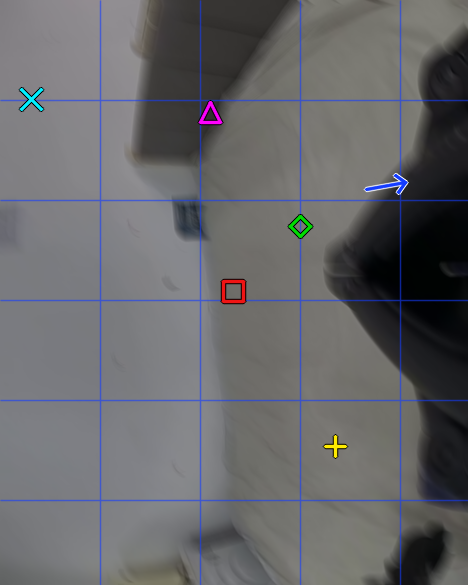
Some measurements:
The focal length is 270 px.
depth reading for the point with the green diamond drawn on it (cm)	55
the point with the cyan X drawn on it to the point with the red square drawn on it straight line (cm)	150
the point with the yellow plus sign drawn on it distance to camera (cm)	50
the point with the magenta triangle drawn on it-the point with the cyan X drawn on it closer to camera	point with the magenta triangle drawn on it
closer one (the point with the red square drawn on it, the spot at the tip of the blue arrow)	spot at the tip of the blue arrow
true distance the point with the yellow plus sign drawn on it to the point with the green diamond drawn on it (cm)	48
